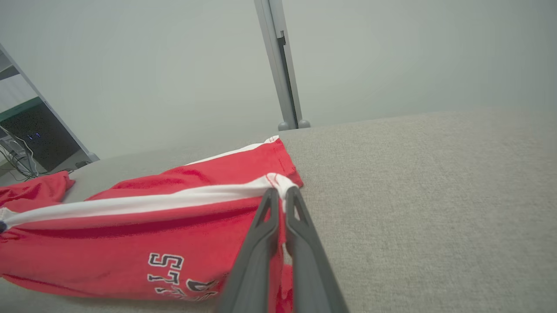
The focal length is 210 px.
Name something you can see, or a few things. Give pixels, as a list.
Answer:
- garment (130, 234)

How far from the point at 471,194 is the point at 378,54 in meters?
0.502

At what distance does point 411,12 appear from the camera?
0.494 metres

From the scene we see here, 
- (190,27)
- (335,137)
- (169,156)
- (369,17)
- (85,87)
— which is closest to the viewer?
(335,137)

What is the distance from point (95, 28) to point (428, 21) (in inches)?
37.38

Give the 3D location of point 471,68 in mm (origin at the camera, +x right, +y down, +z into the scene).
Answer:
(506, -278, 539)

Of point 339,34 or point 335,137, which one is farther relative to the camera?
point 339,34

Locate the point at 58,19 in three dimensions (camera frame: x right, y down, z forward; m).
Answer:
(-0.700, -0.495, 0.641)

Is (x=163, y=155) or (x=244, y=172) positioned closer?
(x=244, y=172)

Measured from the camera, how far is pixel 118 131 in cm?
90.3

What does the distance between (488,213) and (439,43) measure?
1.776ft

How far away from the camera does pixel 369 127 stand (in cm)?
36.5

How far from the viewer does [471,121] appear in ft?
1.008

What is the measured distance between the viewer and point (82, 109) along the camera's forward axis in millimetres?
859

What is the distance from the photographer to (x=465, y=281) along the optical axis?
0.488 feet

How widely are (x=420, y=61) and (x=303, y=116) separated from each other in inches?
13.79

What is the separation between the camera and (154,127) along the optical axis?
2.814 feet

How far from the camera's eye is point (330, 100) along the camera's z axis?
66.6 cm
